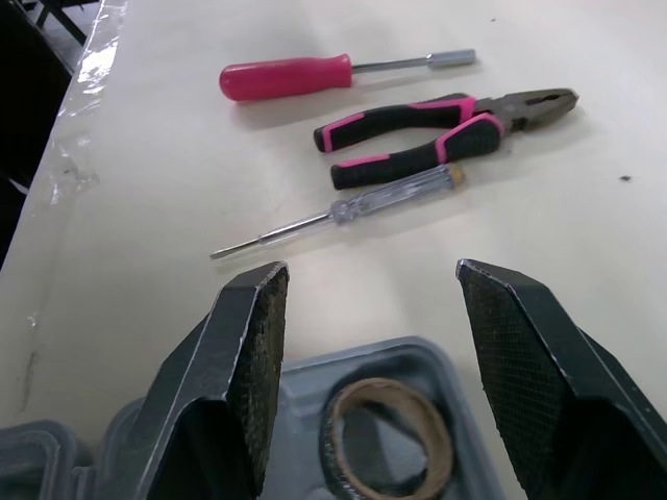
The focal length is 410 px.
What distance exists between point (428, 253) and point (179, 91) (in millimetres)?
214

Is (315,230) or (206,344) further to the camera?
(315,230)

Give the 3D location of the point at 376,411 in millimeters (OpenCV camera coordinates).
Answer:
(15, 54, 136)

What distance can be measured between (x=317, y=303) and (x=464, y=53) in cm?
19.7

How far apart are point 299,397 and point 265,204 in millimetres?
104

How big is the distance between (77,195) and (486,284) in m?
0.232

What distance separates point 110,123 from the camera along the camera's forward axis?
27.2 centimetres

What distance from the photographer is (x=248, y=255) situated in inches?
7.57

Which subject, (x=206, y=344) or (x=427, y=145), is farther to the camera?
(x=427, y=145)

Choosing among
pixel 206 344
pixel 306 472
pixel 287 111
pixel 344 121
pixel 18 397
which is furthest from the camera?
pixel 287 111

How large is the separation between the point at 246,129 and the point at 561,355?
0.228m

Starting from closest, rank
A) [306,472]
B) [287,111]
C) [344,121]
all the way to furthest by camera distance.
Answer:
[306,472] < [344,121] < [287,111]

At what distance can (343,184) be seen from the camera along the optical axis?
0.199m

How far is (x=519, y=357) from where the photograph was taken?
0.070 metres

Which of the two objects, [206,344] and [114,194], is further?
[114,194]

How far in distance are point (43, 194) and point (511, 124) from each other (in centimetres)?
26.2

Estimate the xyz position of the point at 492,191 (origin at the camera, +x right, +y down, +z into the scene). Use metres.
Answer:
(0.081, -0.030, 0.206)

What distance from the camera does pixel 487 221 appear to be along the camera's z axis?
19.5 centimetres

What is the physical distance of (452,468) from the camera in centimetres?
12.2

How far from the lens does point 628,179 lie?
0.675ft

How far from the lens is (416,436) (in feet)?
0.426

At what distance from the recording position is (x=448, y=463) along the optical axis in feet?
0.397

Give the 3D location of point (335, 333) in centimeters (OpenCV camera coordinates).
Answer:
(0.1, 3.4, 16.4)
